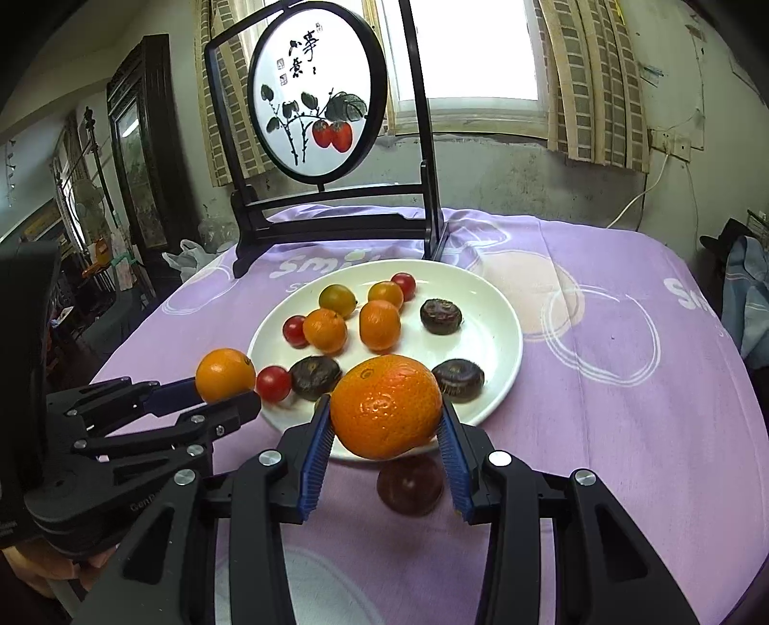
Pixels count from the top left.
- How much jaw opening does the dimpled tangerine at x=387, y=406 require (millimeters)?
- 42 mm, roughly.
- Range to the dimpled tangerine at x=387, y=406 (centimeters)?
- 9.7 cm, roughly.
